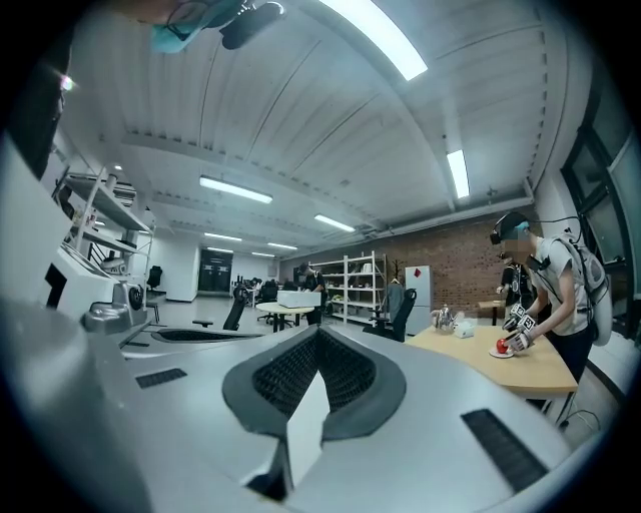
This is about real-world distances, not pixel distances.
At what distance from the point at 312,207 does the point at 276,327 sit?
8.637ft

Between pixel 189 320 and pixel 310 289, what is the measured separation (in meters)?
3.374

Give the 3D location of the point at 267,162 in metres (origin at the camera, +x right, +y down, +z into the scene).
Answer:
(-0.775, -1.343, 2.009)

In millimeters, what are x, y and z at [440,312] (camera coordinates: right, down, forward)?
(1017, 503, 1035)

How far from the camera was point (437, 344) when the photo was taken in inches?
30.76

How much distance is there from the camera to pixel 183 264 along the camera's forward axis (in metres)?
4.899

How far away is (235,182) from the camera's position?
242.5cm

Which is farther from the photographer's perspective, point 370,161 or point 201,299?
point 201,299

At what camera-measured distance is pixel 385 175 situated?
222.4 cm

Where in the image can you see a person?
(548, 290)

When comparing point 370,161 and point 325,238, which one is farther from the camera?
point 325,238

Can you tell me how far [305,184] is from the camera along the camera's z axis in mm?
2593

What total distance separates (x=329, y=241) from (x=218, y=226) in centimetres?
385.9

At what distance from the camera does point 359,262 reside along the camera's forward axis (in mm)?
4415

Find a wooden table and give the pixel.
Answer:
(497,369)

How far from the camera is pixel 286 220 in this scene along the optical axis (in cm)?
425.1

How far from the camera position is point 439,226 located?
3.069 metres

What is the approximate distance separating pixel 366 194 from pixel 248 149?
7.216 ft

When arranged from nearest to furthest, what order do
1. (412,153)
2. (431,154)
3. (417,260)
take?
(431,154) < (412,153) < (417,260)
